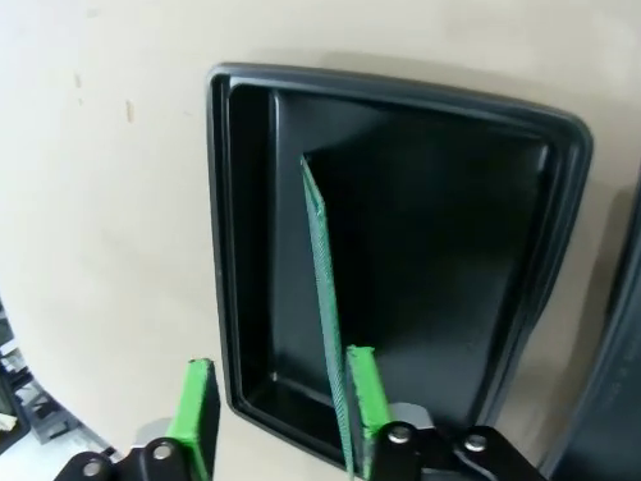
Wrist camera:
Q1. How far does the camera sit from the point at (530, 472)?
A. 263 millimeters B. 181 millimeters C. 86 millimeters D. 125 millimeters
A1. C

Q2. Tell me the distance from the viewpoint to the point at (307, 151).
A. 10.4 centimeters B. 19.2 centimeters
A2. B

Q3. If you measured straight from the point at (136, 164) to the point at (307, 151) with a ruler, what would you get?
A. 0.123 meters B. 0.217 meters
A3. A

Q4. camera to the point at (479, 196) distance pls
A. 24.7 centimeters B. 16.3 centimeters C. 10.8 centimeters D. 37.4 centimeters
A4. B

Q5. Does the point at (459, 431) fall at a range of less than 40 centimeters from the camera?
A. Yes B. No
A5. A

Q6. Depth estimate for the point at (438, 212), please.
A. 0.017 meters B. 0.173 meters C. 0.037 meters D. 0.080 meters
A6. B

